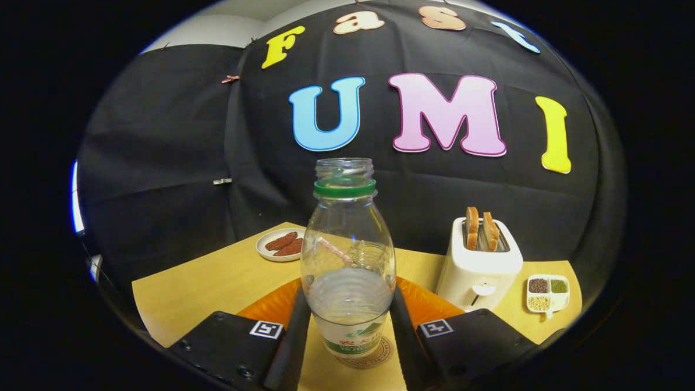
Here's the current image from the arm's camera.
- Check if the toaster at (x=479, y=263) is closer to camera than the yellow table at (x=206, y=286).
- yes
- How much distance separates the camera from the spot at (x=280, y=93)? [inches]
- 29.5in.
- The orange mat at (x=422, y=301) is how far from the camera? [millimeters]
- Estimated at 94mm.
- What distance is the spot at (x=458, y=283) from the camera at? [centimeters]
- That's 21.0cm.
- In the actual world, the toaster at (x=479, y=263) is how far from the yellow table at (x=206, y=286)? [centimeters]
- Around 60.8cm.
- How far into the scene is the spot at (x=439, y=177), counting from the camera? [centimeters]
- The spot at (x=439, y=177) sits about 52.3cm away.
